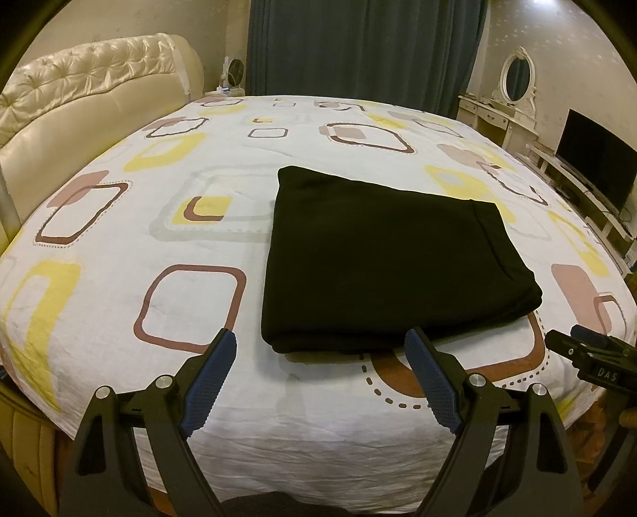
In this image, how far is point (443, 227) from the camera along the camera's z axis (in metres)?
0.25

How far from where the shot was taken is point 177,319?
19.6 centimetres

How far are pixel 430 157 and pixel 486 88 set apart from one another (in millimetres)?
3205

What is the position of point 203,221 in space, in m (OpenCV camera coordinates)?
(-0.160, -0.060, 0.303)

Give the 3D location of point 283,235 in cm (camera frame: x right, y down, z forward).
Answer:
(-3.3, -2.7, 21.6)

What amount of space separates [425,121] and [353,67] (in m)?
1.91

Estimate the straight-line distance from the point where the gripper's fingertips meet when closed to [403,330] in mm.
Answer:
67

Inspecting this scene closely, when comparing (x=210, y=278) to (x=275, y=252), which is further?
(x=210, y=278)

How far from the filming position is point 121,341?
168 millimetres

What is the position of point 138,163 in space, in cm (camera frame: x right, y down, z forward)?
(-47.6, -26.7, 46.6)

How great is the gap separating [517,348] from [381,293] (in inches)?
7.25

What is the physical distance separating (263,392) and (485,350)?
209 millimetres

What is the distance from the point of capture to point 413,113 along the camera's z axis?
3.897 ft

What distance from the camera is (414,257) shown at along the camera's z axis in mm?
211

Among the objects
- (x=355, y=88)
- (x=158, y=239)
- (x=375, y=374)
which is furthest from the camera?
(x=355, y=88)

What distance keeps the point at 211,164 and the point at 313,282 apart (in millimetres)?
409

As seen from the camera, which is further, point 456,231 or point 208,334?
point 456,231

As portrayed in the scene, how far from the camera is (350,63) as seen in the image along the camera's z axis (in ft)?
6.87

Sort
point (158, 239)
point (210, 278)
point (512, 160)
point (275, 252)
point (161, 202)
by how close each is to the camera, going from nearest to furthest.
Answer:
point (275, 252) < point (210, 278) < point (158, 239) < point (161, 202) < point (512, 160)

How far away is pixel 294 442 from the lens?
13.7cm

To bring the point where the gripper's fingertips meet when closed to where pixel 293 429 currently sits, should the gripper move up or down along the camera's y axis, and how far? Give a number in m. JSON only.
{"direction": "down", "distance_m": 0.082}

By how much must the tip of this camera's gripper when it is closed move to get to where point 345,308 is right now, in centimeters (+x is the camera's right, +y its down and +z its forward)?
(1.7, -0.5, 3.6)

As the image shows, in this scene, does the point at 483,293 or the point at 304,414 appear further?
the point at 483,293

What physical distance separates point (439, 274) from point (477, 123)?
3015 millimetres

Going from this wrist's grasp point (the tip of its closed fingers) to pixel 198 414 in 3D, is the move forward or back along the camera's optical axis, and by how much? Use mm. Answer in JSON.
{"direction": "back", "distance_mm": 64}

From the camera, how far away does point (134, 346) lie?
16.8cm

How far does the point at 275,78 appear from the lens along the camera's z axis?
2.22 meters
